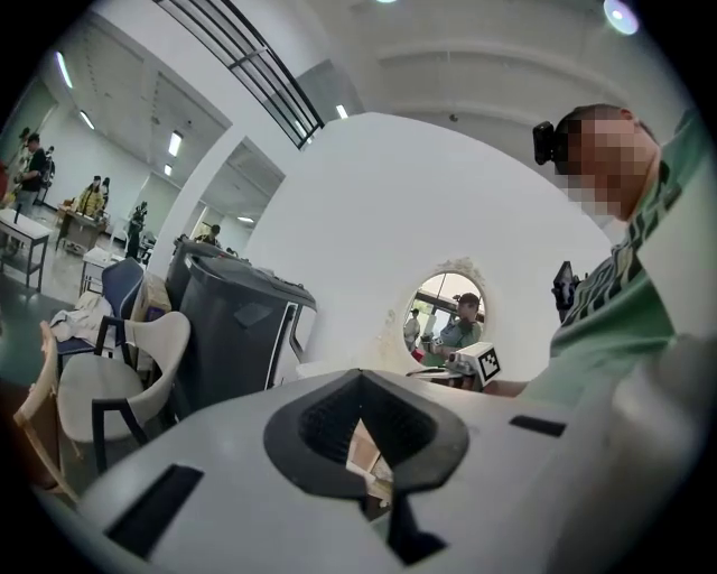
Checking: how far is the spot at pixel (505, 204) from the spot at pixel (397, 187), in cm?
Around 81 centimetres.
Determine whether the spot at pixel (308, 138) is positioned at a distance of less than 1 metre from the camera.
No.
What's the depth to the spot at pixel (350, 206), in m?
Around 1.35 metres.
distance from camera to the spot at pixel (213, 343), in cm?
Around 49 centimetres.
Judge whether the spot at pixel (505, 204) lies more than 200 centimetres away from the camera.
No.
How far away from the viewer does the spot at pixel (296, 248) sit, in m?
Around 1.48 metres.
